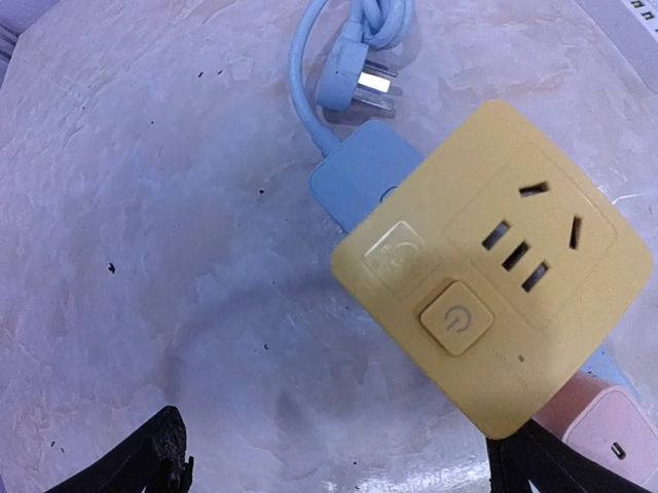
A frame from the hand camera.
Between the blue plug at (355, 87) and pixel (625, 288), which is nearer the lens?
pixel (625, 288)

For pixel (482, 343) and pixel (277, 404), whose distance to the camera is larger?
pixel (277, 404)

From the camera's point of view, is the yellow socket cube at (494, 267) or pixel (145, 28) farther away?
pixel (145, 28)

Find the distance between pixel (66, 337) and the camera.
20.1 centimetres

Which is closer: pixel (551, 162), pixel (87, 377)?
pixel (551, 162)

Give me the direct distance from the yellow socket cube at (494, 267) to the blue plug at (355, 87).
12.1 centimetres

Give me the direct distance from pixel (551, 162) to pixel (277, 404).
15.3 centimetres

